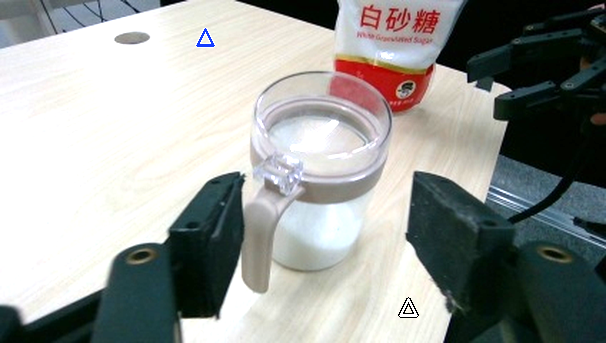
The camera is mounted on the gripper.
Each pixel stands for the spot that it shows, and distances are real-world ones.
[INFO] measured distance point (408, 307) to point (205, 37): 45.9 centimeters
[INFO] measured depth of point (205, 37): 47.7 centimeters
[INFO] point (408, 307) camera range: 20.8 centimeters
